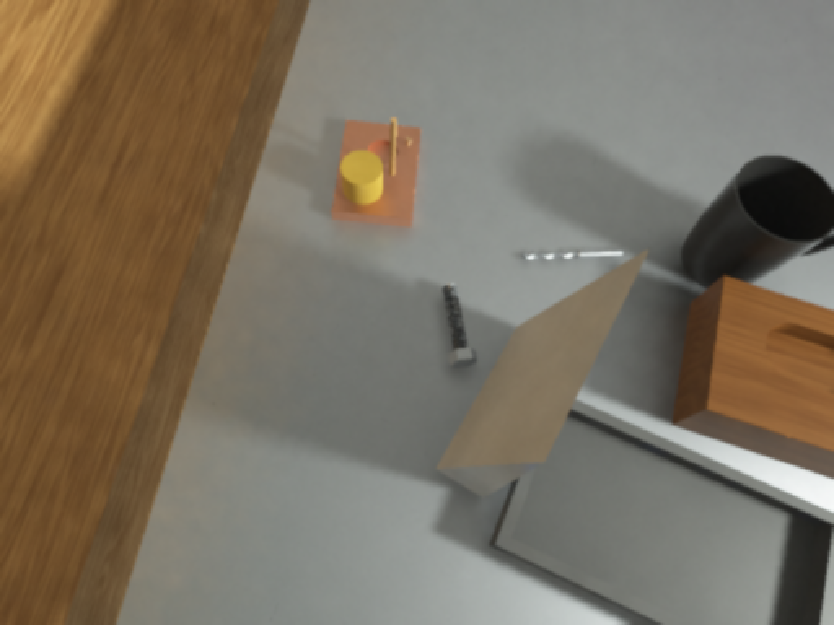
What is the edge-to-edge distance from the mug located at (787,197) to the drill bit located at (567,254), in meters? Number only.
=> 0.051
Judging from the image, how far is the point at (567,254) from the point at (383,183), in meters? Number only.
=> 0.165
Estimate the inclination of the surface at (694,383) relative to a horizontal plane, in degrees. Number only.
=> 90
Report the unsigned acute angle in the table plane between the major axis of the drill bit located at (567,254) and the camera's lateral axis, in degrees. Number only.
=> 4
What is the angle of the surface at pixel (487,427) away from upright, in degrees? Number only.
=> 13
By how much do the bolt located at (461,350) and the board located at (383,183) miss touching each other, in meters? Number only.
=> 0.065
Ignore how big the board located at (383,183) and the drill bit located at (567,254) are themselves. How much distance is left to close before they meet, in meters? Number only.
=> 0.095
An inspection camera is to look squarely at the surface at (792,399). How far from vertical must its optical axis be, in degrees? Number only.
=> 0
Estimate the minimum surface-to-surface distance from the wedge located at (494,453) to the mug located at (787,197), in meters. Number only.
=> 0.129
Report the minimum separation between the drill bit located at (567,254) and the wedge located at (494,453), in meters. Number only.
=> 0.061
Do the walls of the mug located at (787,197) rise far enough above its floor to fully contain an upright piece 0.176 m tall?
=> no
